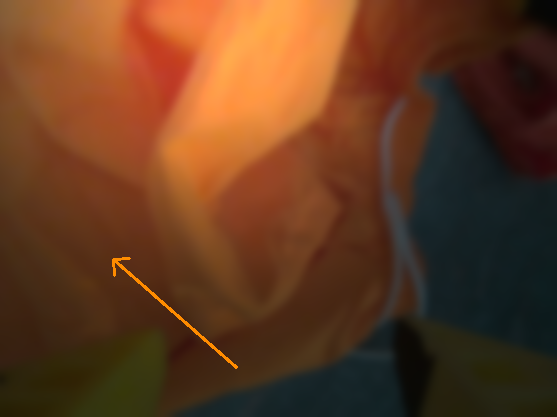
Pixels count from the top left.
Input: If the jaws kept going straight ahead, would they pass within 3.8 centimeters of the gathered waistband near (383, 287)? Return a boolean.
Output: False
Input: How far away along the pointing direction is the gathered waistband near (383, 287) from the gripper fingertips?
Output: 10.3 centimeters.
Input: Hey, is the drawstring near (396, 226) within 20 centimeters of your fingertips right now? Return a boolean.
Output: True
